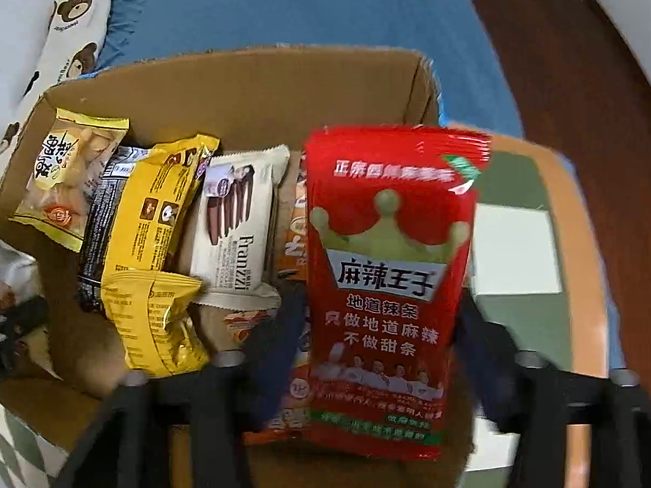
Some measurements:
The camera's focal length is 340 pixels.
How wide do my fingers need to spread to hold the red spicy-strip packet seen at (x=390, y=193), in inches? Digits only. 1.9
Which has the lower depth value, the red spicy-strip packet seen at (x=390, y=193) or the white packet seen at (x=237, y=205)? red spicy-strip packet
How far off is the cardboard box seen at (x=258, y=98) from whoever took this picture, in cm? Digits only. 21.2
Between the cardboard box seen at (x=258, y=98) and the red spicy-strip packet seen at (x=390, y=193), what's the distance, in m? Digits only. 0.166
